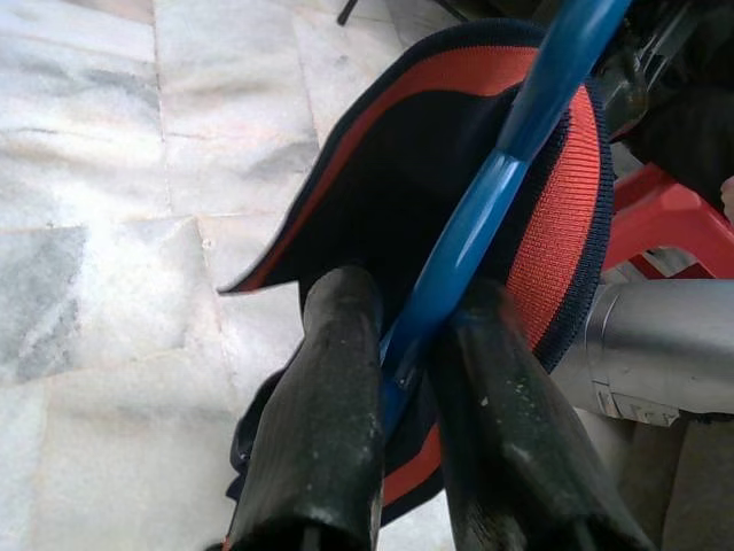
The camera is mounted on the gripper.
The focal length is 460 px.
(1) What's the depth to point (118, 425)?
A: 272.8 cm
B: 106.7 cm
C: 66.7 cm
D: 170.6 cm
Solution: C
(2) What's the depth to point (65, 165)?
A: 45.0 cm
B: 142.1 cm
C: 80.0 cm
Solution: C
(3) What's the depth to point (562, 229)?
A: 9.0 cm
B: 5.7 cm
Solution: A
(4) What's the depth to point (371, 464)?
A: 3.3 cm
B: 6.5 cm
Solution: B
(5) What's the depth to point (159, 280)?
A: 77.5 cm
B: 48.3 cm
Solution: A
